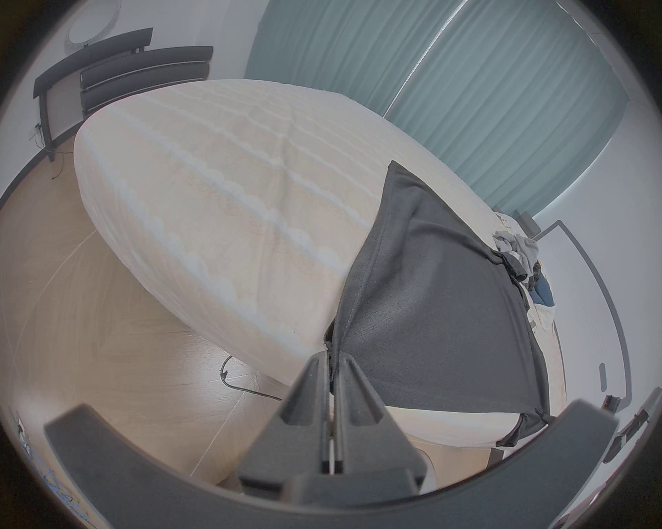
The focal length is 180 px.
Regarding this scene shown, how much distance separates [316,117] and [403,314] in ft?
1.527

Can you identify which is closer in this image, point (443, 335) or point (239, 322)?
point (239, 322)

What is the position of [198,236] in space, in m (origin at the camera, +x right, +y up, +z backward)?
(-0.103, 0.022, -0.119)

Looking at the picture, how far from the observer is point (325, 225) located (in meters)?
0.173

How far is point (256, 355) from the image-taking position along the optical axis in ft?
0.463

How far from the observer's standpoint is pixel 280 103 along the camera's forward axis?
1.124 feet

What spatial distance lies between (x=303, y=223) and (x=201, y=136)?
193 millimetres

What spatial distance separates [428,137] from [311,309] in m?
1.755

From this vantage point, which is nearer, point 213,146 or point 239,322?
point 239,322

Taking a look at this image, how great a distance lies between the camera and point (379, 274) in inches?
6.46

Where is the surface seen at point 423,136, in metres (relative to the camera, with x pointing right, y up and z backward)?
(0.795, 1.087, -1.206)

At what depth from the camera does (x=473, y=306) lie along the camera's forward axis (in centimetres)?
21.5

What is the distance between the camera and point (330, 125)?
0.365m

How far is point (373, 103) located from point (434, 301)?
1752 millimetres

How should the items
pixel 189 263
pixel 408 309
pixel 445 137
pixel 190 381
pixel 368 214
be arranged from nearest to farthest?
pixel 189 263 → pixel 408 309 → pixel 368 214 → pixel 190 381 → pixel 445 137

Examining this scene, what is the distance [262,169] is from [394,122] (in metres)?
1.648

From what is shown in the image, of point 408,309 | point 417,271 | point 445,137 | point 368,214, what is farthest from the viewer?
point 445,137

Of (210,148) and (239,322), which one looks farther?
(210,148)

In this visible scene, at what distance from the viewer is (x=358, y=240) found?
18.0 cm

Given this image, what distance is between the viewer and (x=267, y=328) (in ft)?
0.384

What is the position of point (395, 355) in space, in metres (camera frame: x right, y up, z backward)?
(0.056, -0.077, -0.135)

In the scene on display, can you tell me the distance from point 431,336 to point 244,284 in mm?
177

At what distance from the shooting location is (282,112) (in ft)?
1.000
